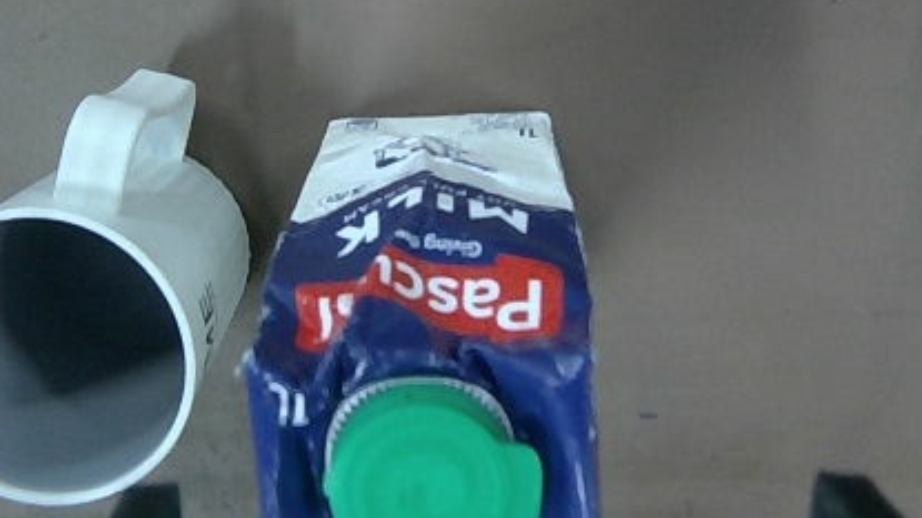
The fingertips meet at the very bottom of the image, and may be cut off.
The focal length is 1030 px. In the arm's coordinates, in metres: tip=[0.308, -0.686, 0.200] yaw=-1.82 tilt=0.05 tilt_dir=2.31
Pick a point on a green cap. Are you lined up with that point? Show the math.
Green cap: at (432, 485)
Going straight down, the gripper lands at: (487, 481)
Offset right in the picture: about -0.009 m
Offset up in the picture: about -0.001 m
Picture right, in the arm's axes = (cos(yaw), sin(yaw)) = (cos(-1.82), sin(-1.82)) = (-0.247, -0.969)
Picture up, in the arm's axes = (-sin(yaw), cos(yaw)) = (0.969, -0.247)
Move = offset right * picture right + offset up * picture up = -0.009 * (-0.247, -0.969) + (-0.001) * (0.969, -0.247) = (0.001, 0.009) m
Target = tip + move = (0.308, -0.686) + (0.001, 0.009) = (0.309, -0.677) m
Distance to move = sqrt(0.001^2 + 0.009^2) = 0.009 m
Lined up (within 0.02 m)? 0.009 < 0.02, so yes
